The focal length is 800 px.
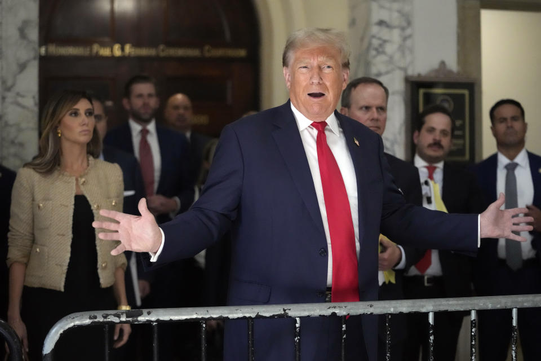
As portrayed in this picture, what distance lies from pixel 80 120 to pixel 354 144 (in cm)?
177

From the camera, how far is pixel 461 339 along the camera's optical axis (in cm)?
602

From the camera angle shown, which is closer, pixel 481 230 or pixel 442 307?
pixel 442 307

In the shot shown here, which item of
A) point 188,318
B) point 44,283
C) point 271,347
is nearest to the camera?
point 188,318

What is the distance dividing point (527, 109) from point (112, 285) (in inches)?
327

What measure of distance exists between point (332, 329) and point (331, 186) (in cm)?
53

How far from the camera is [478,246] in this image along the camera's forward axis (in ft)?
10.2

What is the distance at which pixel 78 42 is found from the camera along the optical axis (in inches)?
293

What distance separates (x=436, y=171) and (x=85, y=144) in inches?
82.0

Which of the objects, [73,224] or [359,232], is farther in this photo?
[73,224]

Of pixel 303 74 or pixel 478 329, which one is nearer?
pixel 303 74

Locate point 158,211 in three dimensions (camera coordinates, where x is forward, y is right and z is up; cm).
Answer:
(548, -77, -21)

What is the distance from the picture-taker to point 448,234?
3129 mm

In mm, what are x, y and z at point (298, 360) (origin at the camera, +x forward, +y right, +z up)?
(2627, 92, -593)

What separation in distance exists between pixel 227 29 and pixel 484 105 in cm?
462

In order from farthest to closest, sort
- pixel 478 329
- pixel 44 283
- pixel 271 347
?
pixel 478 329 > pixel 44 283 > pixel 271 347

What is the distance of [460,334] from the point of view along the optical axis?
6.08 meters

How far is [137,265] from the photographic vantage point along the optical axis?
518 centimetres

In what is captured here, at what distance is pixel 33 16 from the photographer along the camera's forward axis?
585cm

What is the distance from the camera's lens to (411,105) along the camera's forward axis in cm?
624

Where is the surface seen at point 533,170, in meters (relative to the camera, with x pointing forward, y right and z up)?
(5.34, 1.76, 0.07)

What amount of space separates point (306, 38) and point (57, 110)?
173 cm

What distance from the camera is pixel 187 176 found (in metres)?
5.95
